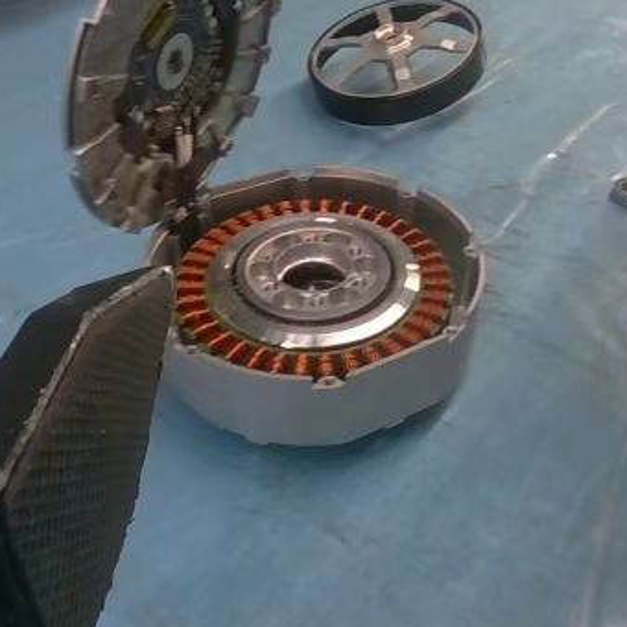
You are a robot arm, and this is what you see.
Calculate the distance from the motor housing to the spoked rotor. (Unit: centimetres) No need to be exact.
Roughly 17 cm
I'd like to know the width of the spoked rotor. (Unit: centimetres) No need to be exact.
Roughly 8 cm
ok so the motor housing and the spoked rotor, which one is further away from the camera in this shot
The spoked rotor
